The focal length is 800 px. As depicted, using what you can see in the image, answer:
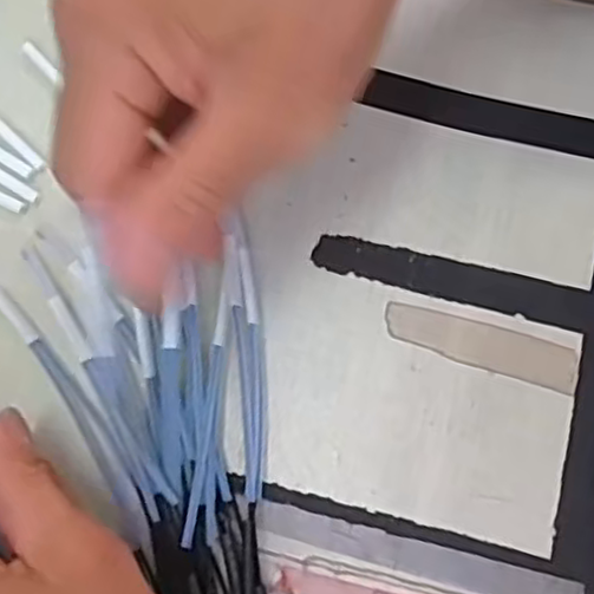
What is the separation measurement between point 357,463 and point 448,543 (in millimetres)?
35

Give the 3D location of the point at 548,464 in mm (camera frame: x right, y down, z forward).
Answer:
(77, 51, 243)

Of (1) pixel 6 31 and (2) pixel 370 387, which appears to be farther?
(1) pixel 6 31

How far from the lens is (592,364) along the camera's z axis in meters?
0.251

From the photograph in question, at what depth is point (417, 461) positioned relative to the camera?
24.3 centimetres

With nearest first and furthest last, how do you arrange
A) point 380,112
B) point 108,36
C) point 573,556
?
point 108,36
point 573,556
point 380,112

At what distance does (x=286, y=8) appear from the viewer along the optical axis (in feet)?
0.581

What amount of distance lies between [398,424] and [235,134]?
11.0cm

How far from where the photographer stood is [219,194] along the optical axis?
18.4 cm

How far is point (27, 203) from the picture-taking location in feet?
0.866

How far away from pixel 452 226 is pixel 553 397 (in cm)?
6.4

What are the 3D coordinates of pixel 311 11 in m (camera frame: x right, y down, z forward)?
(0.003, -0.065, 0.178)

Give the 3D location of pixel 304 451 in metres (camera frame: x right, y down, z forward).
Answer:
(0.002, 0.047, 0.245)

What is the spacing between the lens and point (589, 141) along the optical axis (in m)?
0.269

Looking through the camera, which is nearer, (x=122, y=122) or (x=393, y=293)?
(x=122, y=122)

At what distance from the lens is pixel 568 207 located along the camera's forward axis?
0.264m

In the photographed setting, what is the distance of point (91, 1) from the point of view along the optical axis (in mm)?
176

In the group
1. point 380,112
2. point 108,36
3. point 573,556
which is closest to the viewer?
point 108,36

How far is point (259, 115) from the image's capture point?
183mm

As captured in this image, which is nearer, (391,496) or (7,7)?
(391,496)

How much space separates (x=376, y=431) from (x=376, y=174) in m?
0.086

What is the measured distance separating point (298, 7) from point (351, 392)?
0.393 ft

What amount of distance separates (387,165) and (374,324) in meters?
0.056
